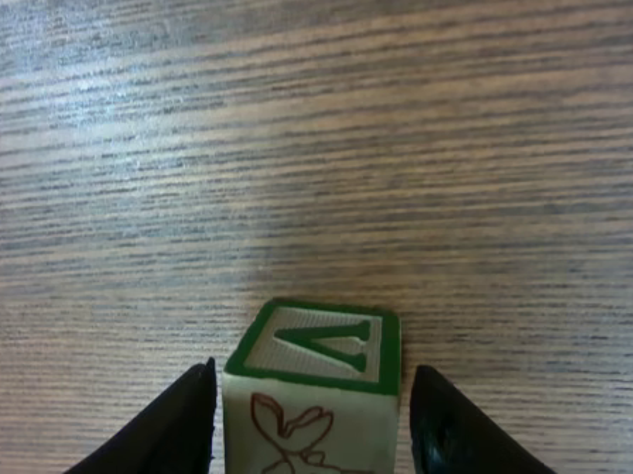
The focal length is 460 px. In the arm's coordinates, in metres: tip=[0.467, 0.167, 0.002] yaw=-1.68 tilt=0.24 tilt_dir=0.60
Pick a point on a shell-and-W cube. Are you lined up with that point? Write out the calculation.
Shell-and-W cube: at (312, 366)
Where the gripper would land: (312, 386)
Offset right in the image ≈ 0.002 m
Offset up in the image ≈ 0.011 m
Image right, in the arm's axes = (cos(yaw), sin(yaw)) = (cos(-1.68), sin(-1.68)) = (-0.109, -0.994)
Image up, in the arm's axes = (-sin(yaw), cos(yaw)) = (0.994, -0.109)
Move = offset right * image right + offset up * image up = 0.002 * (-0.109, -0.994) + 0.011 * (0.994, -0.109) = (0.011, -0.003) m
Goal = tip + move = (0.467, 0.167) + (0.011, -0.003) = (0.478, 0.164) m
Length of the move = sqrt(0.011^2 + (-0.003)^2) = 0.011 m
Lined up (within 0.02 m)? 0.011 < 0.02, so yes
